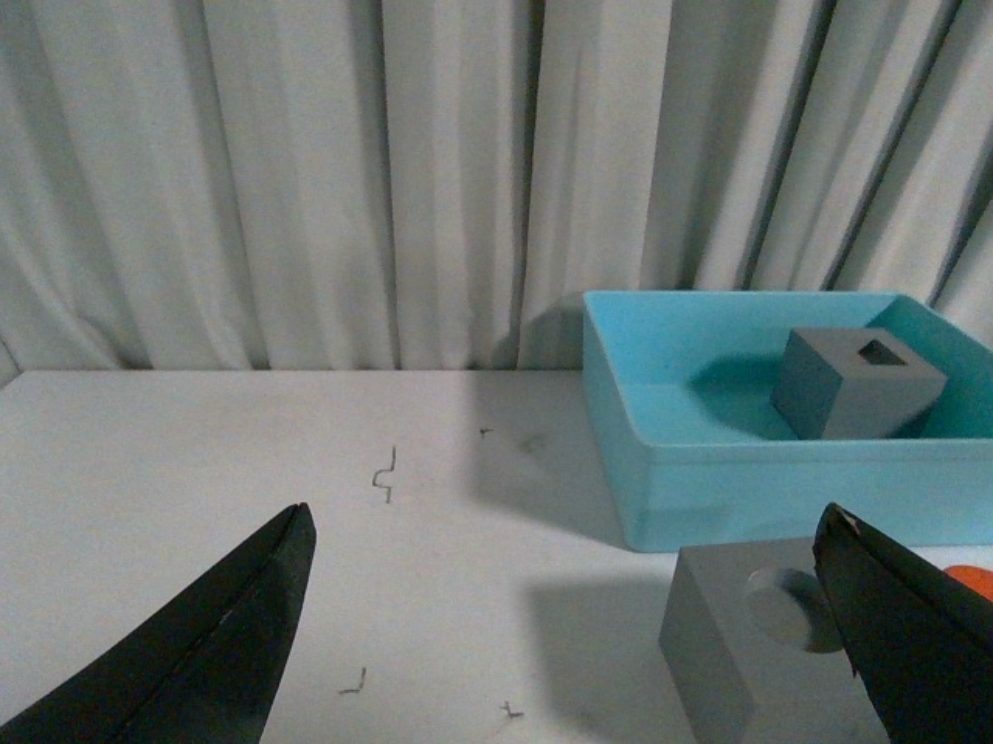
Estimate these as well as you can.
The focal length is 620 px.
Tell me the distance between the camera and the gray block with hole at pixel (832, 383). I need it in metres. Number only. 0.487
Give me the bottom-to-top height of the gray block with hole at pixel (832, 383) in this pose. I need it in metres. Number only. 0.090
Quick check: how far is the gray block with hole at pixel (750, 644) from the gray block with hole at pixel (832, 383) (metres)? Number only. 0.283
